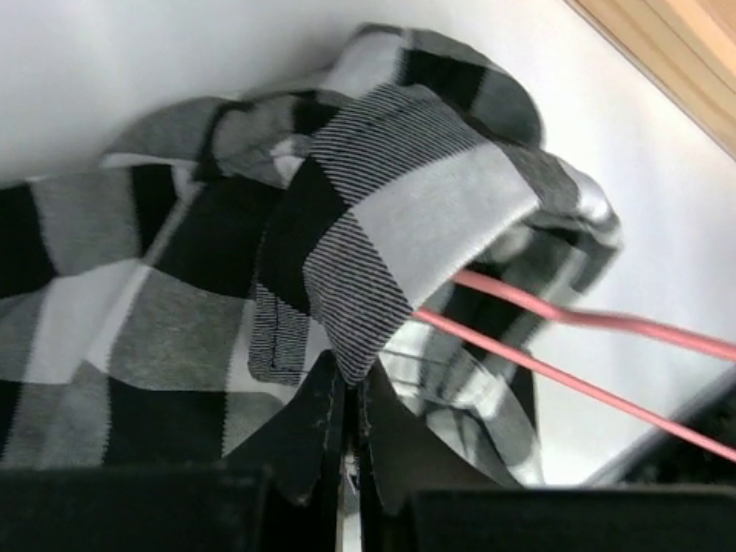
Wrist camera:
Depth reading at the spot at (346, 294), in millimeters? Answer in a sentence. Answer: Looking through the camera, the spot at (346, 294) is about 123 mm away.
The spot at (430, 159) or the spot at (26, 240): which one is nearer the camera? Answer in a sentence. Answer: Comparing the spot at (430, 159) and the spot at (26, 240), the smaller distance from the camera belongs to the spot at (430, 159).
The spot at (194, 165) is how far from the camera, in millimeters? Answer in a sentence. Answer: The spot at (194, 165) has a depth from the camera of 244 mm.
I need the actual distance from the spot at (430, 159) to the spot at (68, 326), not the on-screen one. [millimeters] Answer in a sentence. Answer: The spot at (430, 159) and the spot at (68, 326) are 169 mm apart.
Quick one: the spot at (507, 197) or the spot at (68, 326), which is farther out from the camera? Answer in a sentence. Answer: When the spot at (68, 326) and the spot at (507, 197) are compared by camera distance, the farther is the spot at (68, 326).
